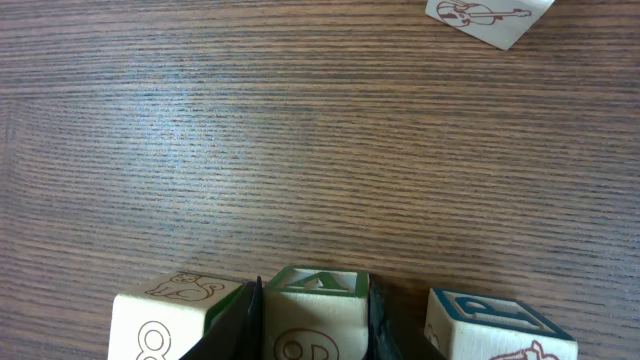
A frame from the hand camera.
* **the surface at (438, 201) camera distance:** 4.4 inches.
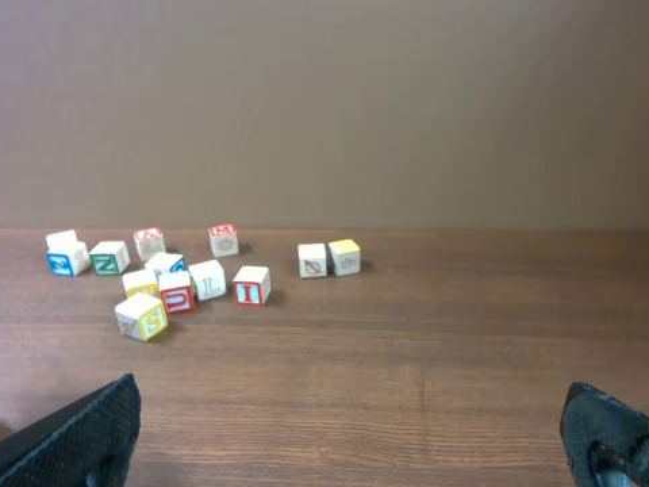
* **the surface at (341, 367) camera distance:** 14.7 inches.
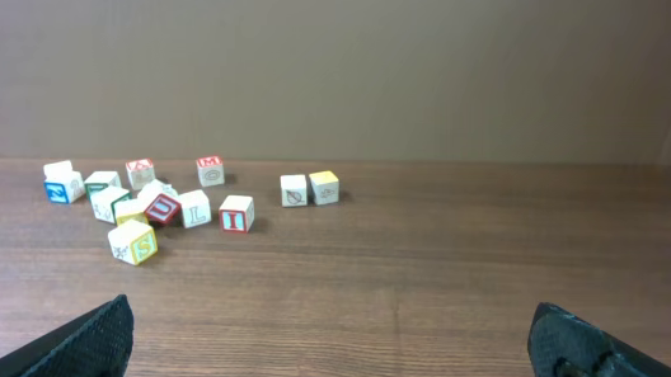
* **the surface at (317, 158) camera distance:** 25.3 inches.
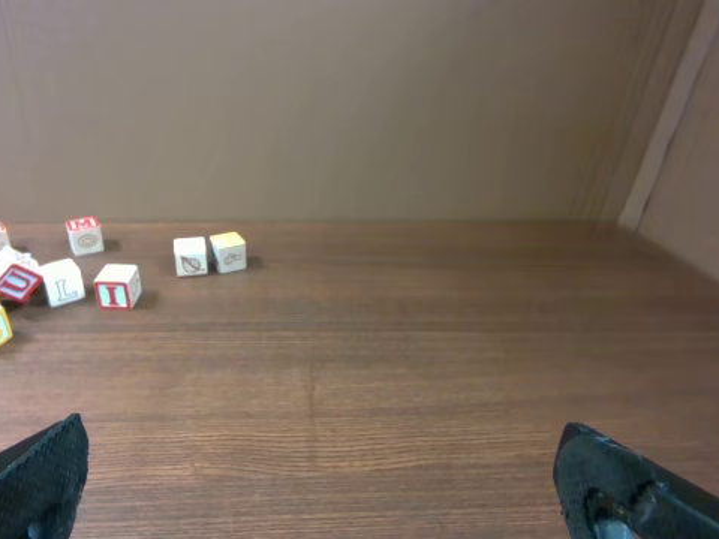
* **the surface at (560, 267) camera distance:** 22.7 inches.
